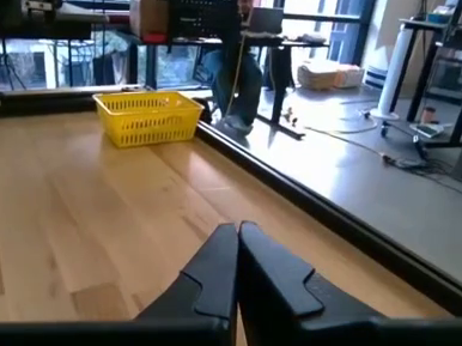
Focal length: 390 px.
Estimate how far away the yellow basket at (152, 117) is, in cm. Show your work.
Real size: about 15.0 cm
Opposite edges: (102, 121), (199, 116)
Apparent size = sqrt((199 - 102)^2 + (121 - 116)^2) = 97 px
Depth = focal length * real size / apparent size = 390 * 15.0 / 97 = 60.3 cm
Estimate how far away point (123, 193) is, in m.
0.464
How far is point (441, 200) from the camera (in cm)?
245.3
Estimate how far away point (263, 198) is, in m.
0.480
